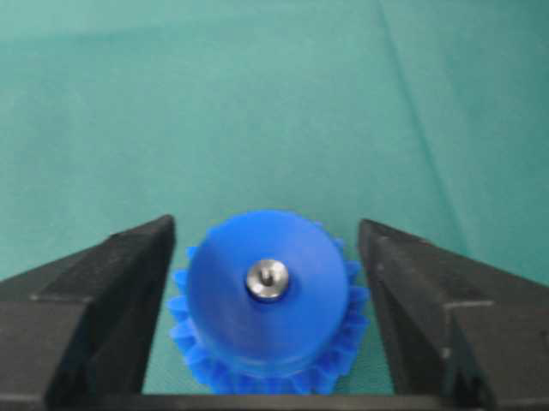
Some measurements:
Query: What's the depth of the spot at pixel (254, 145) in this frame?
Result: About 243 millimeters.
Query: Which is the more faraway one, the spot at pixel (396, 48) or the spot at pixel (329, 382)?
Result: The spot at pixel (396, 48).
Query: camera to the spot at pixel (540, 222) distance pls
Result: About 223 millimeters.
Query: How far off is the spot at pixel (13, 51) from whoever took this picture?
Result: About 271 millimeters.
Query: Looking at this photo, what's the depth of the spot at pixel (231, 306)?
Result: About 162 millimeters.
Query: Please tell me the depth of the spot at pixel (49, 63) as seen from the camera.
Result: About 267 millimeters.
Query: Using depth, how far is the spot at pixel (396, 48) from the spot at pixel (13, 51)?
Result: About 186 millimeters.
